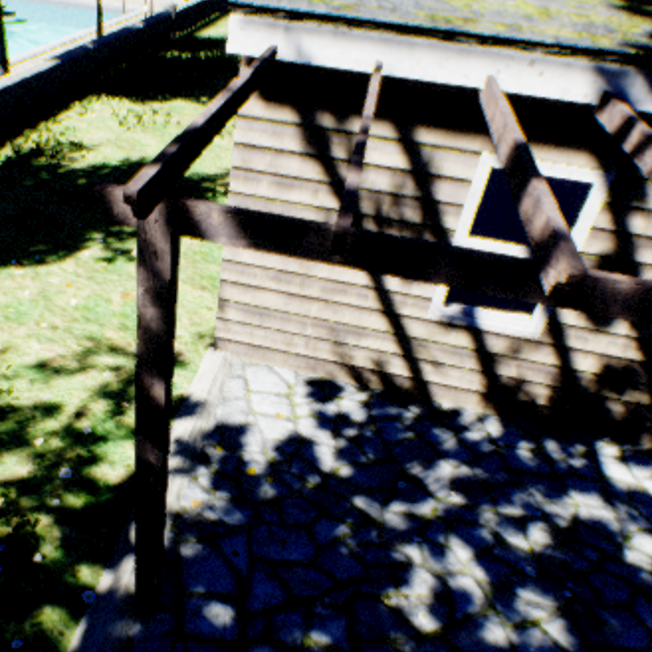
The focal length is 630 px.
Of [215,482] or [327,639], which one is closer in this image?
[327,639]

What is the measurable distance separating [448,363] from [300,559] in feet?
8.97

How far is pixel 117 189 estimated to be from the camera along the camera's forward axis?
2.72 metres

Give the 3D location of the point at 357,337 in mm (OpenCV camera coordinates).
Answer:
(269, 152, 6693)

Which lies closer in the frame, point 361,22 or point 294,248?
point 294,248

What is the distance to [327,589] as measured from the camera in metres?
4.72

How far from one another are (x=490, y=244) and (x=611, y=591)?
301 centimetres

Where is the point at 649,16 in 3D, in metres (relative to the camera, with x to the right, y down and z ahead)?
(2.34, -2.29, 5.51)

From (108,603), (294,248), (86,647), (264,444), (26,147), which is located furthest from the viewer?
(26,147)

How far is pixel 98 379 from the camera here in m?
6.22

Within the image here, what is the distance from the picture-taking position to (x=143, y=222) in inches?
107

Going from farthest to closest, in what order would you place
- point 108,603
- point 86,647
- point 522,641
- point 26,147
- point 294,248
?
point 26,147 > point 522,641 > point 108,603 > point 86,647 > point 294,248

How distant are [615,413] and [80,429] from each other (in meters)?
5.25

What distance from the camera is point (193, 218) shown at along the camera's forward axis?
108 inches

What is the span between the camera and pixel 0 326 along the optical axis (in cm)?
665

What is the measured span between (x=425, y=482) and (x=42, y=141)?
9.77 metres

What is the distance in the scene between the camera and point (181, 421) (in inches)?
232

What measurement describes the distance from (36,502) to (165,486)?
180 cm

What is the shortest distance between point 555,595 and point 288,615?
7.00 ft

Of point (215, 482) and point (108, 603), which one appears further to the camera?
point (215, 482)

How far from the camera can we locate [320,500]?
5.46m

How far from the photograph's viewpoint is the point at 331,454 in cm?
598

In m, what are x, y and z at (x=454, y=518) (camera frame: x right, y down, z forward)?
(1.06, 1.68, 5.62)
